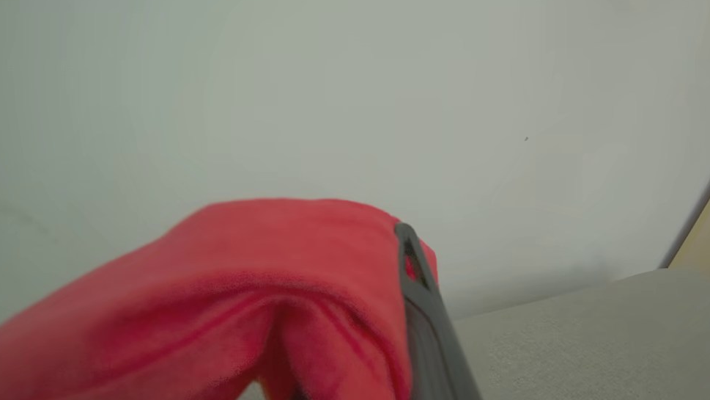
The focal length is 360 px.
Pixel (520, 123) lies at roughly 43.7 cm from the camera.
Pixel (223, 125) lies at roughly 30.6 cm from the camera.
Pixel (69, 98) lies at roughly 26.3 cm from the camera.
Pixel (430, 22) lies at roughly 34.5 cm from the camera.
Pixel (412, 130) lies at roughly 37.0 cm from the camera.
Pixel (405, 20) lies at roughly 33.2 cm from the camera.
